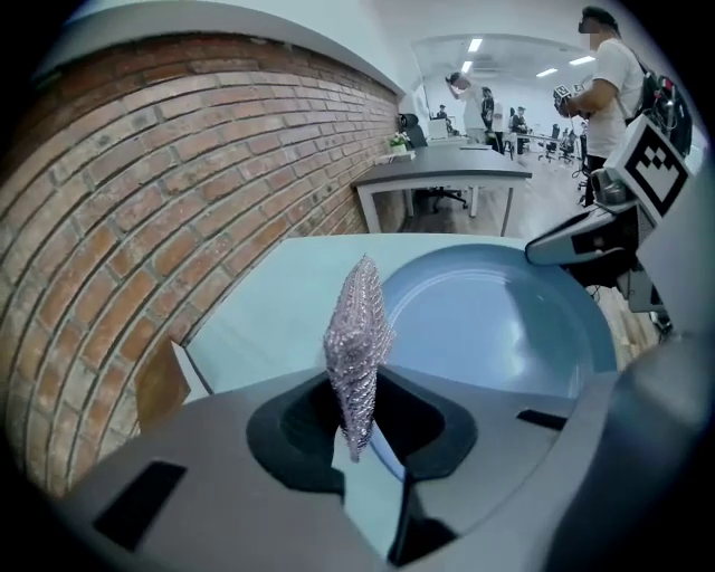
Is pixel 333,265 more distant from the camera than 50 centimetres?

no

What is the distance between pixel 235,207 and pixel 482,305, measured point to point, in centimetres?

52.8 centimetres

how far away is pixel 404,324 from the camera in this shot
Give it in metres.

0.177 metres

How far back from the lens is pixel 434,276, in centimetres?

20.1 centimetres

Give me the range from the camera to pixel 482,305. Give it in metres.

0.160 metres

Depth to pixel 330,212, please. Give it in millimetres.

684 millimetres

